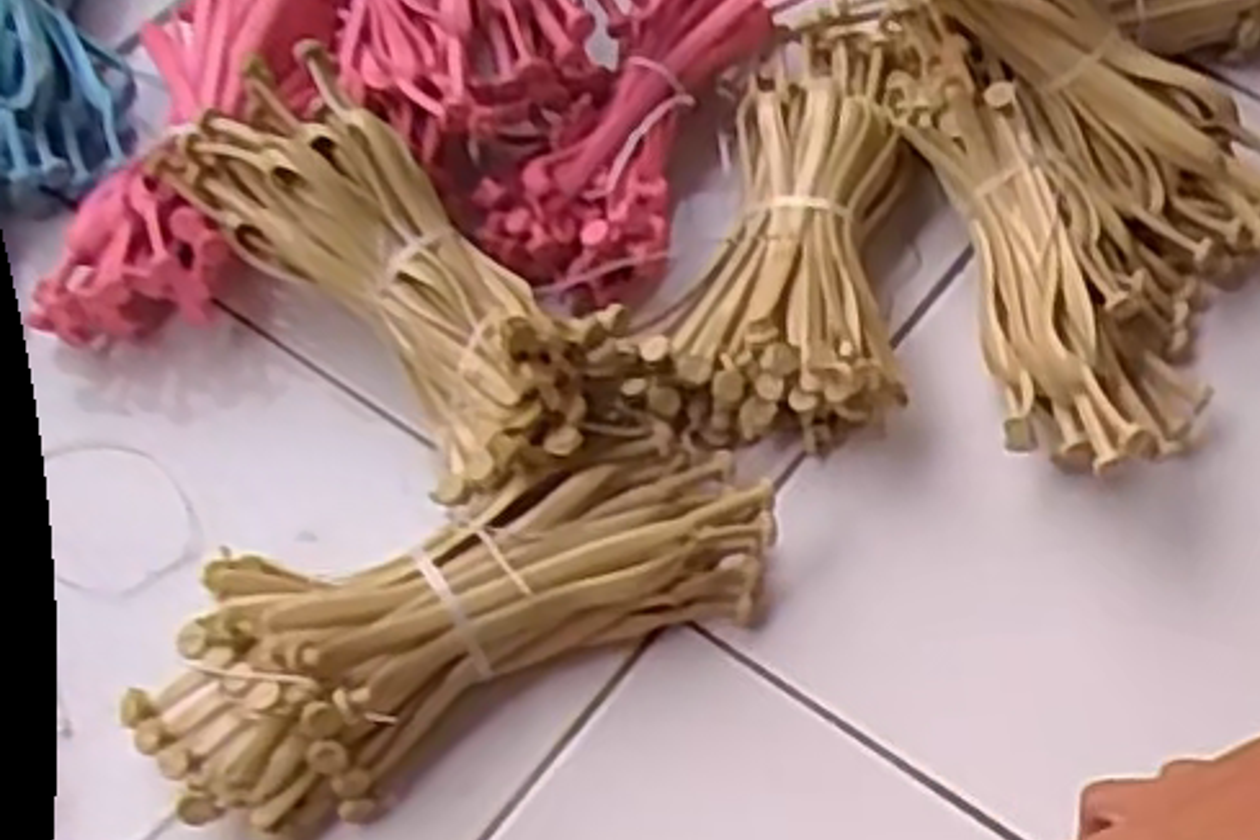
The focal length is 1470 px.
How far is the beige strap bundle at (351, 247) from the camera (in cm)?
58.7
